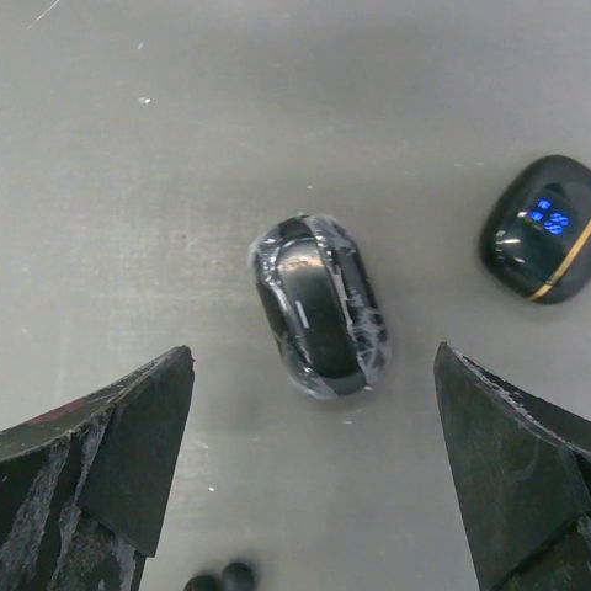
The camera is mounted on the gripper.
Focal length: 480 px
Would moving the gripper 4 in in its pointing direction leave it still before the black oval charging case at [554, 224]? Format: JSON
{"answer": false}
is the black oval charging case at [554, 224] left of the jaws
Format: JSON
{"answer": false}
